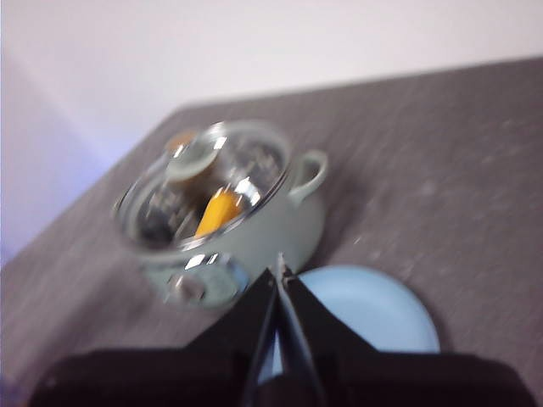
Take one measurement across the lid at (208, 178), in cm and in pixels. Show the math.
True span: about 22.2 cm
Edges: (140, 247), (265, 123)
Apparent span = sqrt((265 - 140)^2 + (247 - 123)^2) = 176 px
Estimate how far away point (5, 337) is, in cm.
60.5
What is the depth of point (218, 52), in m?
0.919
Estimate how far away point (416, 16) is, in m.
0.672
